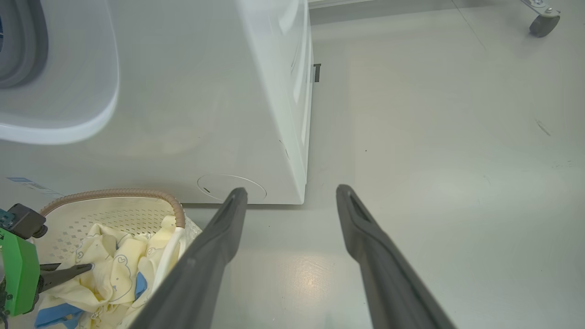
The distance from the camera to point (209, 278) is 67 millimeters.
Taking depth into account, point (452, 298) and the washing machine at (205, 114) are 383 millimeters apart.
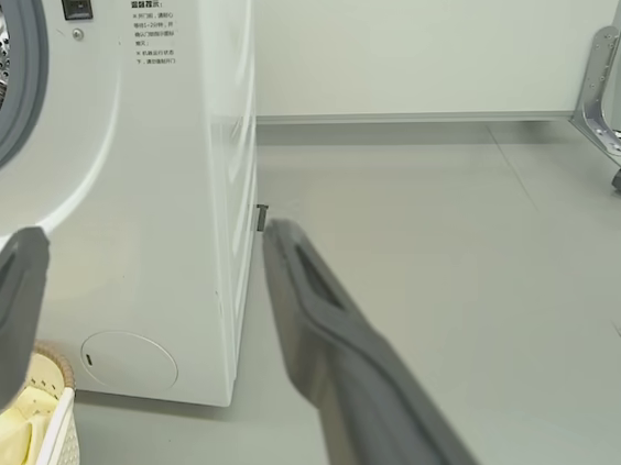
The distance from the camera to point (130, 157) is 415 millimeters.
Taking depth into account, point (156, 134) and point (191, 121) are 30 millimeters apart.
